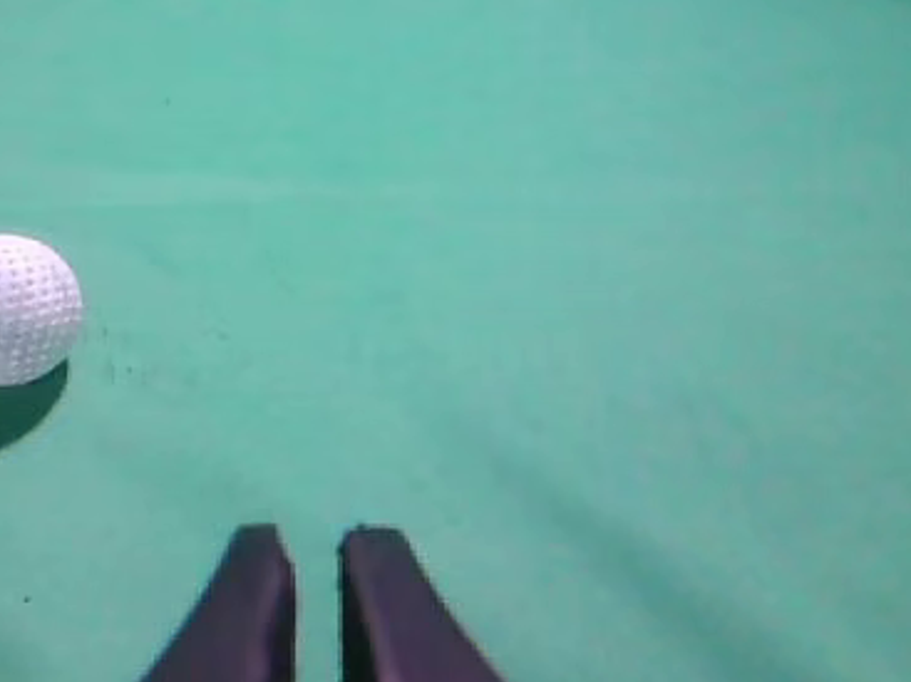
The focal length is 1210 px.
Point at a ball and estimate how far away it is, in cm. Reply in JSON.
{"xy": [6, 308], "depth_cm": 30.4}
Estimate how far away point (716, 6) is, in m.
0.47
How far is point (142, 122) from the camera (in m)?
0.43
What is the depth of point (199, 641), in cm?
9.1
